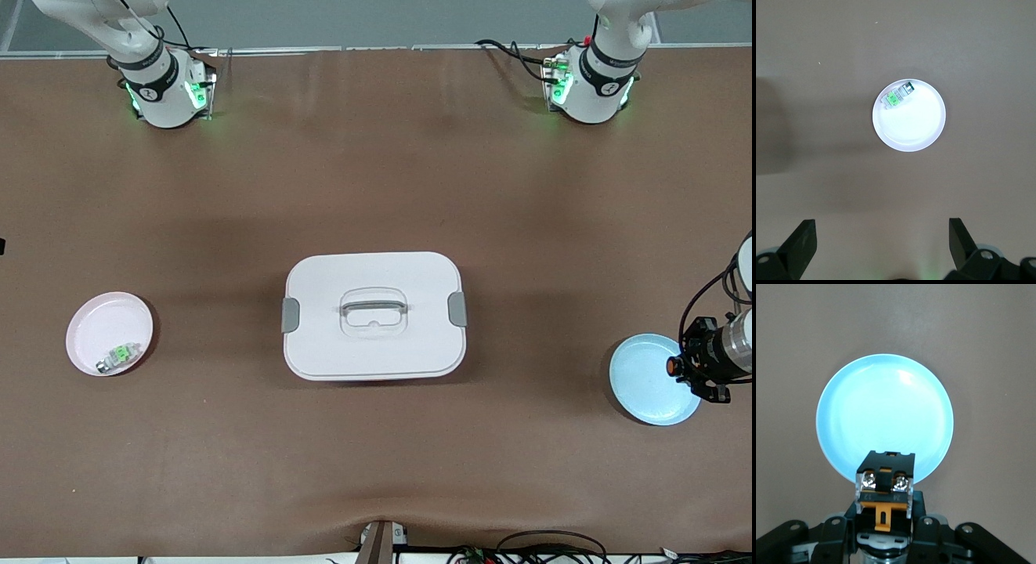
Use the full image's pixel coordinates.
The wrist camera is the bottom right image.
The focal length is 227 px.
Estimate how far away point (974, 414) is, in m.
0.324
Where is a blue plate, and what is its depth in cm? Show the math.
Position in the image: (885, 409)
Endpoints: (816, 418), (953, 419)
Size in the image = √((953 − 816)² + (419 − 418)²) = 137 px
Actual size ≈ 18.5 cm
Distance from the camera = focal length × actual size / size in the image = 227 × 18.5 / 137 = 30.7 cm
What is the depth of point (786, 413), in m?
0.322
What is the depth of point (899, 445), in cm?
32.5
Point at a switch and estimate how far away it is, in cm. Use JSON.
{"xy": [886, 488], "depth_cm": 12.2}
